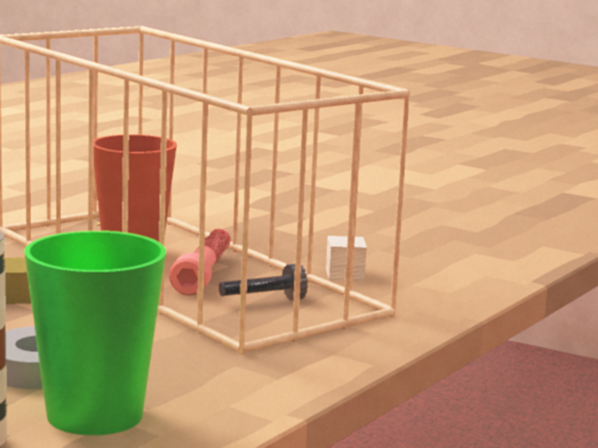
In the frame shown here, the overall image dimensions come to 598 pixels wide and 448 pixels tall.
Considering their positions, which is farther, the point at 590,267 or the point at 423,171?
the point at 423,171

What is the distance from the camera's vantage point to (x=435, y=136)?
175.2 cm

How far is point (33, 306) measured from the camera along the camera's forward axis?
33.44 inches

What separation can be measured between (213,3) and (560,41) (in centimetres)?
95.1

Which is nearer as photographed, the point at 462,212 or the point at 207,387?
the point at 207,387

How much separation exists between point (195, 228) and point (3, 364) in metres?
0.478

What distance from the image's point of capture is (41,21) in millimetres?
3997

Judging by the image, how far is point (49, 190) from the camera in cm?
128.1

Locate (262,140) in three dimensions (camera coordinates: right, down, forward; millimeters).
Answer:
(-44, -100, 1687)

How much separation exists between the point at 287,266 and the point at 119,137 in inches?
8.21

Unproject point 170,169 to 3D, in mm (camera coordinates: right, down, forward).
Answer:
(-108, -46, 1186)

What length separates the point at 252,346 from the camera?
1003 millimetres

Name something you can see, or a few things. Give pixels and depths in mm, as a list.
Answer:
- bolt (269, 284): 1106 mm
- block (338, 259): 1168 mm

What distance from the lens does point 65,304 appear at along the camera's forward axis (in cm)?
82.6

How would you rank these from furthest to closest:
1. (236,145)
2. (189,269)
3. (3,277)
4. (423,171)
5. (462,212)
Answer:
(423,171) > (462,212) > (236,145) > (189,269) > (3,277)

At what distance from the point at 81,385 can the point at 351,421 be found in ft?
0.643

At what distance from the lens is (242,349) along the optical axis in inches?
39.31

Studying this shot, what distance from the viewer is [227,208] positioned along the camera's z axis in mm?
1380
